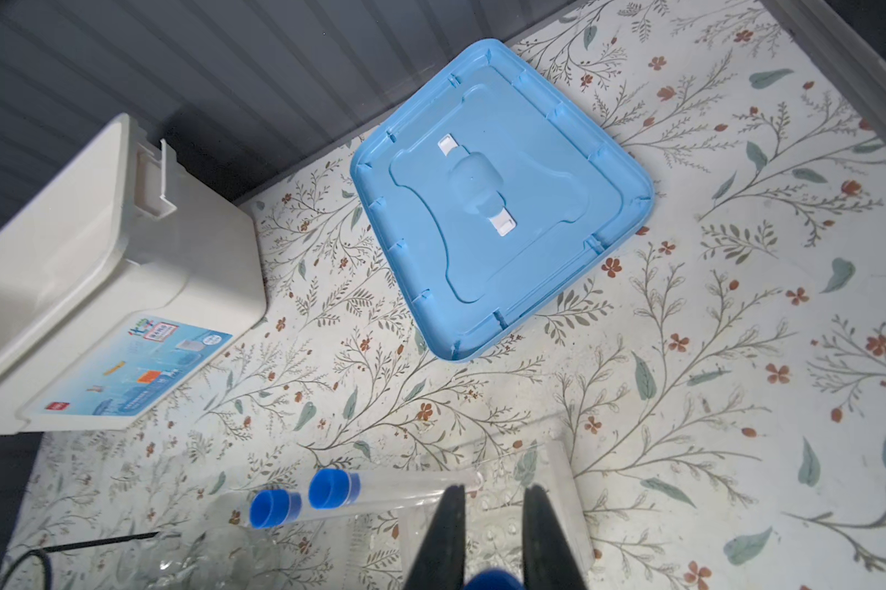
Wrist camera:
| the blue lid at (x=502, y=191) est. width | 25.1 centimetres |
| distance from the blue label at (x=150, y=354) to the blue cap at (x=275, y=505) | 37.9 centimetres |
